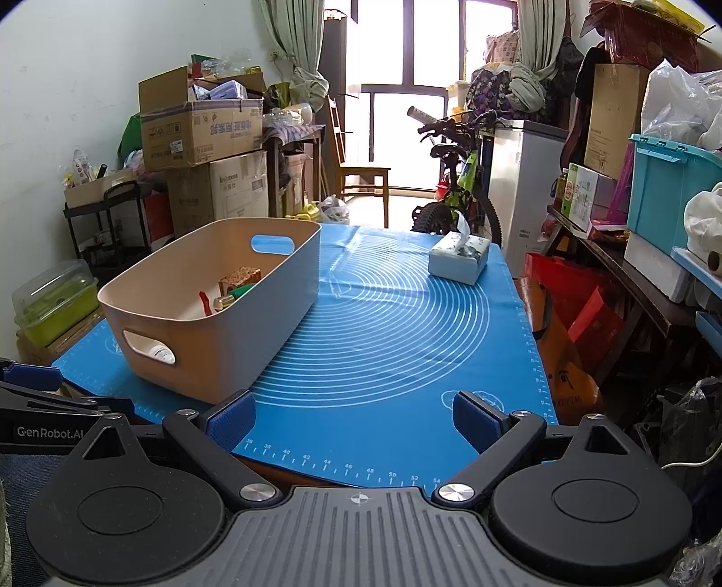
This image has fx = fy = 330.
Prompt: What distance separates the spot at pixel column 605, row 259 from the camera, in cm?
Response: 79.6

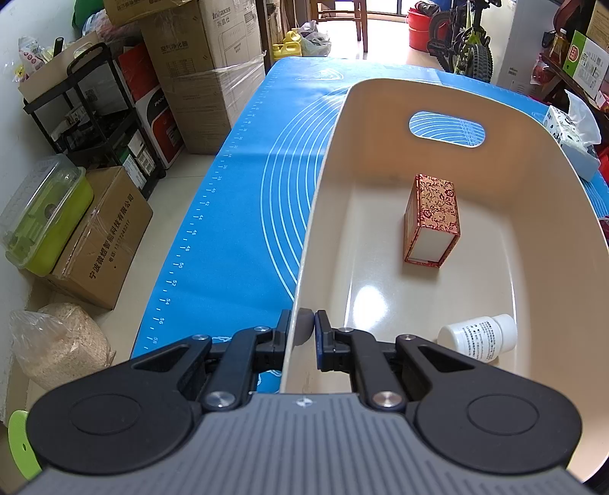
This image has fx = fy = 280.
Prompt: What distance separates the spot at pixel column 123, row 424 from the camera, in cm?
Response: 4.4

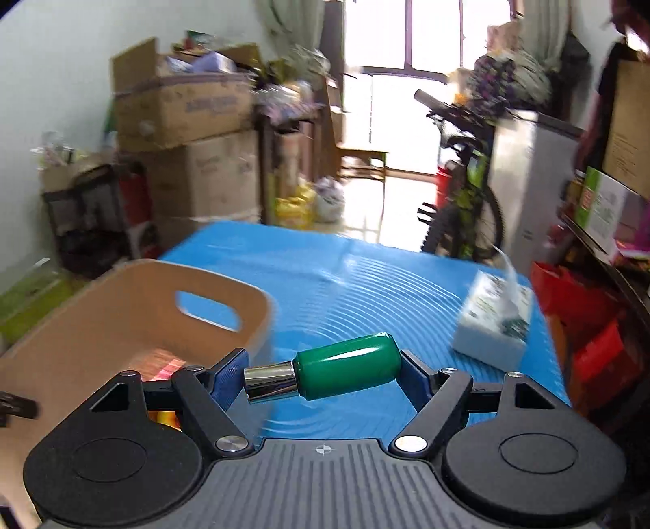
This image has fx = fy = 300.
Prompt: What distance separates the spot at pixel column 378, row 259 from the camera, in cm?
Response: 54.6

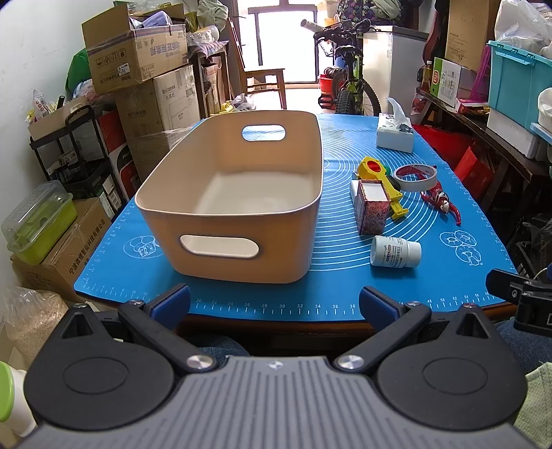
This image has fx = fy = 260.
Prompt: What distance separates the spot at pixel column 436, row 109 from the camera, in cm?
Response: 115.8

